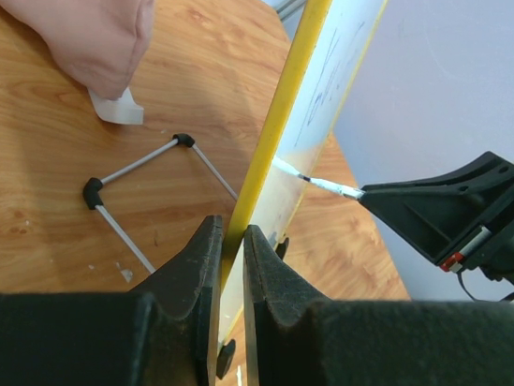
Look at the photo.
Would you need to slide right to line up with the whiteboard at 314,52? yes
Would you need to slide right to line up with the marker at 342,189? yes
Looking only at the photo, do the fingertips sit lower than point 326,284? no
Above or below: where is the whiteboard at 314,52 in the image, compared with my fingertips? above
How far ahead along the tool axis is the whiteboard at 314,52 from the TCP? roughly 2 centimeters
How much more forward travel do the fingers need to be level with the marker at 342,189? roughly 14 centimeters
